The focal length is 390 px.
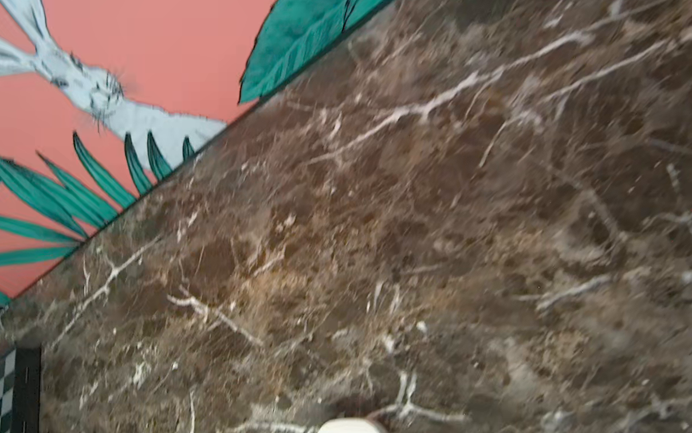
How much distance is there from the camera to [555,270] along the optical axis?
293 millimetres

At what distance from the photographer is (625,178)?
0.30 m

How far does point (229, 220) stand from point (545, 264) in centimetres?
33.2

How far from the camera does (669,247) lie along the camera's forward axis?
271 mm

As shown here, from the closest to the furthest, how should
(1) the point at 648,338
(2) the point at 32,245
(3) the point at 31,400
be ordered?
(1) the point at 648,338 → (3) the point at 31,400 → (2) the point at 32,245

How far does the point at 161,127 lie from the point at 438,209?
0.40 meters

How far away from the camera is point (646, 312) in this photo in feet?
0.86

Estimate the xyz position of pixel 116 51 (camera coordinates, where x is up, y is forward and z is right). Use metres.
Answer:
(0.177, 0.433, -0.267)

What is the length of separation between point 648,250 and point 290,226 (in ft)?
0.96

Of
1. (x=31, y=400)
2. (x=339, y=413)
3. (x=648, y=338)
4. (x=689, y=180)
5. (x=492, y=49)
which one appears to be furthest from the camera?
(x=31, y=400)

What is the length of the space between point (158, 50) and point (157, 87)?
0.05 m

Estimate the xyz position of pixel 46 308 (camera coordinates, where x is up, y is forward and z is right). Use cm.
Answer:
(-14.4, 58.7, -50.5)

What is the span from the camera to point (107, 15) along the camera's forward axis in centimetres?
40.5

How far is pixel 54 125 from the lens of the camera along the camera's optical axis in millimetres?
468

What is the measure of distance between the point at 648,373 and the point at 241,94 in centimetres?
49.9

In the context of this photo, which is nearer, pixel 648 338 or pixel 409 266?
pixel 648 338

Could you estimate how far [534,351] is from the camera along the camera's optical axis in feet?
0.92

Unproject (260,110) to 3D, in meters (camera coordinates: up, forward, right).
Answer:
(0.125, 0.501, -0.114)

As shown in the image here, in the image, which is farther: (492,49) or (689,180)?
(492,49)

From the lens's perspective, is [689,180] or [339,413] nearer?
[689,180]

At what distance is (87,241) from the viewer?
591mm

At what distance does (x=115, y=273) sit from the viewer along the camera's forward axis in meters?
0.53

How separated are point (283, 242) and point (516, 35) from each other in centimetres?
28.3
